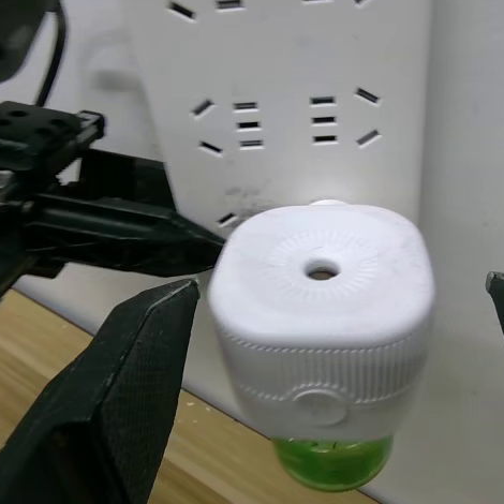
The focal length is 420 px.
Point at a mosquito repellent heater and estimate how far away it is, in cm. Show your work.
Location: (322, 290)
Edge pixels: (222, 347), (427, 347)
Span in pixels = 427 − 222 = 205 px
Actual span ≈ 4.8 cm
Distance from the camera = focal length × actual span / span in pixels = 420 × 4.8 / 205 = 9.8 cm
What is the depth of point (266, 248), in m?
0.117
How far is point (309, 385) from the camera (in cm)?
9.6
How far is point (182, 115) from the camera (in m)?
0.133
